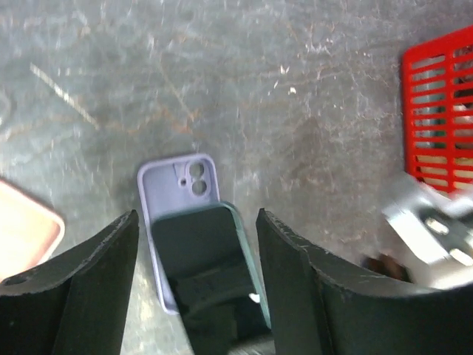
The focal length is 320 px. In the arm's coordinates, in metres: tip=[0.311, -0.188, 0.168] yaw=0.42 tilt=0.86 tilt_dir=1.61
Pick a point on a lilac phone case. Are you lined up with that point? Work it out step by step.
Lilac phone case: at (168, 183)
Going straight down, the gripper lands at: (129, 183)
Gap right in the image ~ 0.037 m
Gap up in the image ~ -0.001 m
Image right, in the arm's axes = (cos(yaw), sin(yaw)) = (cos(0.42), sin(0.42)) = (0.913, 0.408)
Image up, in the arm's axes = (-sin(yaw), cos(yaw)) = (-0.408, 0.913)
Move = gap right * image right + gap up * image up = 0.037 * (0.913, 0.408) + (-0.001) * (-0.408, 0.913) = (0.034, 0.014) m
New position = tip + move = (0.311, -0.188) + (0.034, 0.014) = (0.345, -0.174) m
Length of the move = sqrt(0.034**2 + 0.014**2) = 0.037 m
Lined up (within 0.02 m)? 0.037 >= 0.02, so no
